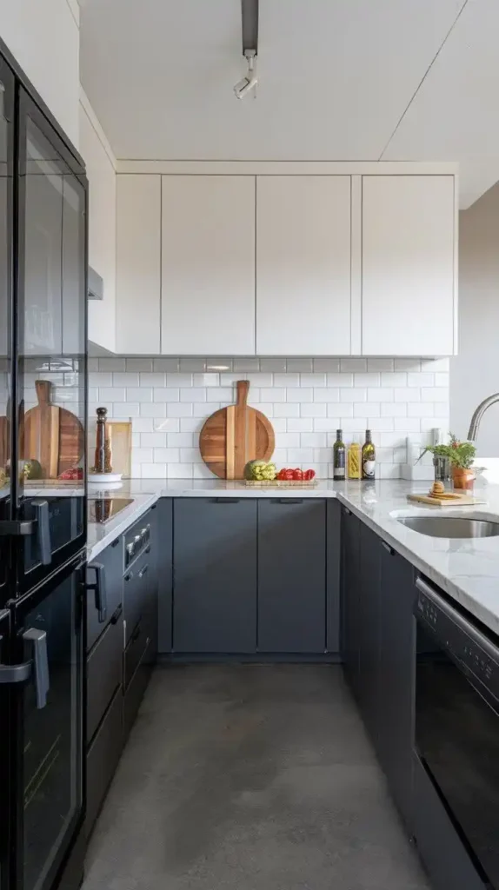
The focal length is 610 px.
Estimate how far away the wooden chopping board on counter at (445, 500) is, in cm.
247.5
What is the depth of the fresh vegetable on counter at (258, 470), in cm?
318.6
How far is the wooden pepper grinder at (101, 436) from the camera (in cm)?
329.1
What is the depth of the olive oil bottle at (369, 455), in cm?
344.5
